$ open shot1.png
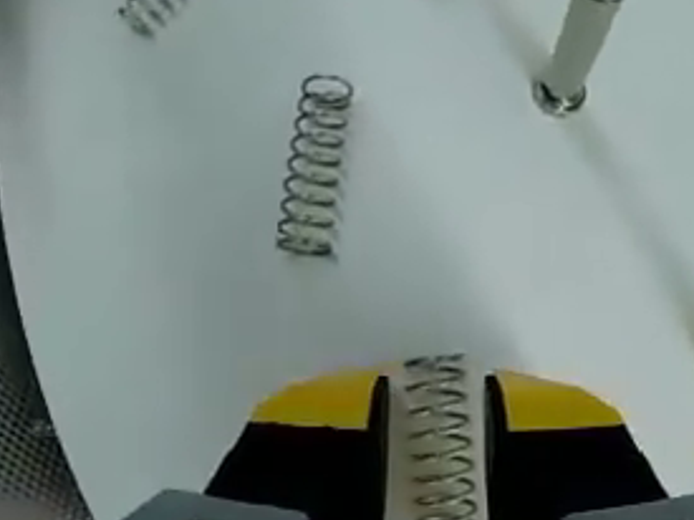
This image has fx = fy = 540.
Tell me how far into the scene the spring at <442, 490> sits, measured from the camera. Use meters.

0.133

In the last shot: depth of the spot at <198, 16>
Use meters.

0.176

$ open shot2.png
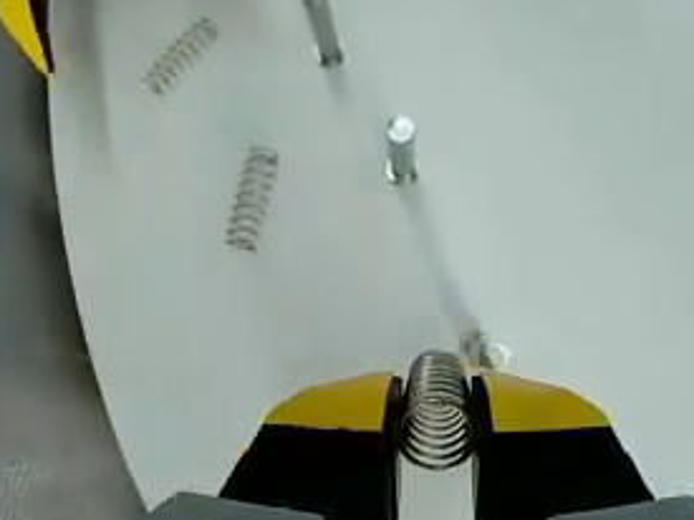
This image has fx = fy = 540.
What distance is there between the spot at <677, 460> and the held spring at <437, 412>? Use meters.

0.198

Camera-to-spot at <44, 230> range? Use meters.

0.302

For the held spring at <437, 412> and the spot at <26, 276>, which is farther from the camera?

spot at <26, 276>

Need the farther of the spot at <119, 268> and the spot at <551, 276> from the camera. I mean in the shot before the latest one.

spot at <119, 268>

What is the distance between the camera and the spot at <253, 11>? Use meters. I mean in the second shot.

0.293

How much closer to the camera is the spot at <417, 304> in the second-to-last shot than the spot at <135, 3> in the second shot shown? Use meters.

0.161

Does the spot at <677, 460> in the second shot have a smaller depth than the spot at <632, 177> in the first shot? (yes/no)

no

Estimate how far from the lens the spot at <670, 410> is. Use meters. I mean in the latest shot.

0.231

